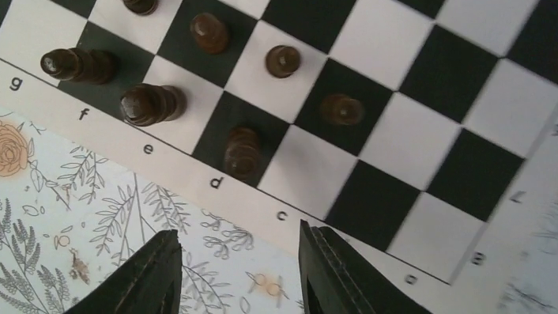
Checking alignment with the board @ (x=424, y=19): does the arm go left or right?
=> right
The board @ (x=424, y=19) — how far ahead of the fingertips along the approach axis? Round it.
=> approximately 10 centimeters
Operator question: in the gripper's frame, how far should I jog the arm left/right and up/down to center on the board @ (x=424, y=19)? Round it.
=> 8 centimeters to the right, then 5 centimeters up
